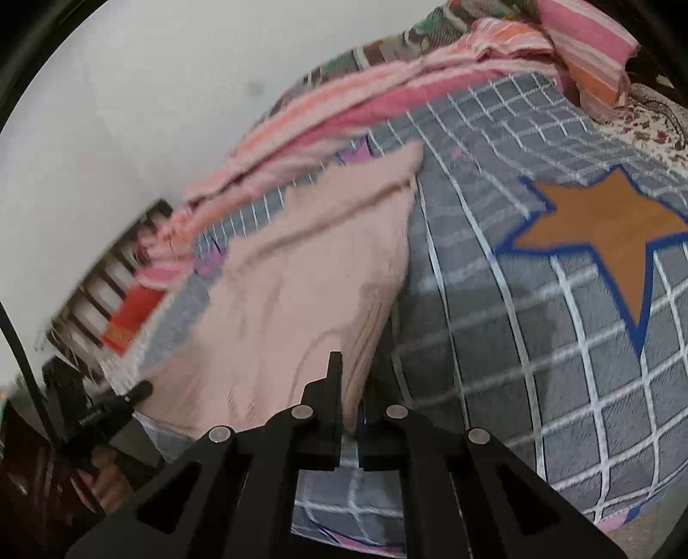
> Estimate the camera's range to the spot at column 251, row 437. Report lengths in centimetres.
7.0 cm.
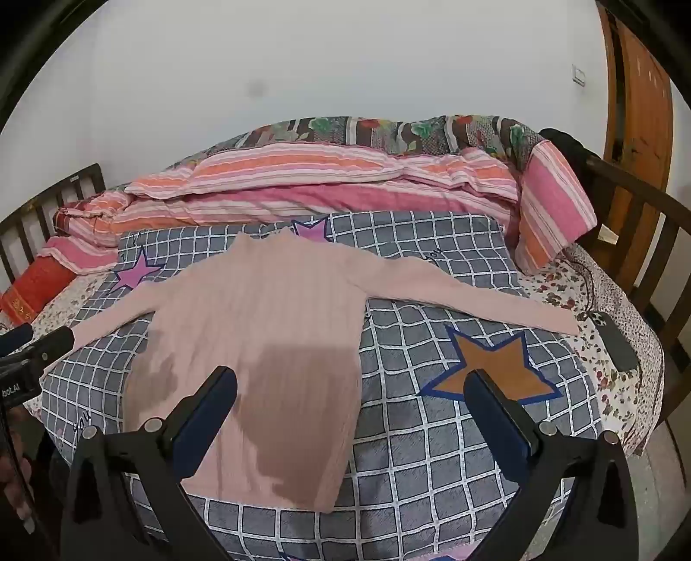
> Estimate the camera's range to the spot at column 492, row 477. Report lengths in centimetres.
20.5 cm.
